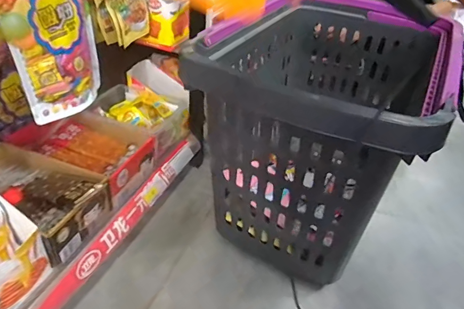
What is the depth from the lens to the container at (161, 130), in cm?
94.0
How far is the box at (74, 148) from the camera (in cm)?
81.9
